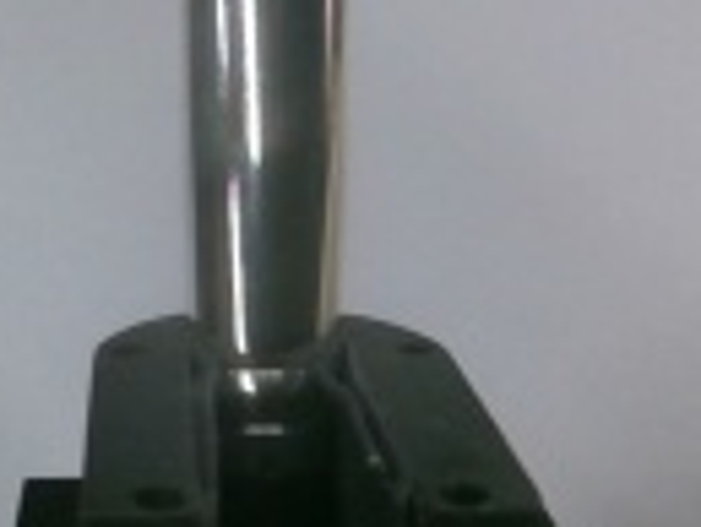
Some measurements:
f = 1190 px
Operator: Is the gap between the camera and the chrome ferrule at (268, 133) smaller than 0.1 metres?
Robot: Yes.
Operator: Is the gap between the camera and the point at (529, 209) smaller than 0.5 metres?
Robot: Yes.
Operator: Is the gap between the camera and the point at (393, 19) smaller than 0.6 metres?
Robot: Yes.
Operator: Is the gap between the camera and the point at (665, 214) smaller than 0.13 metres?
Robot: No.
Operator: Is the gap between the camera and the point at (366, 377) smaller than 0.05 metres?
Robot: No.
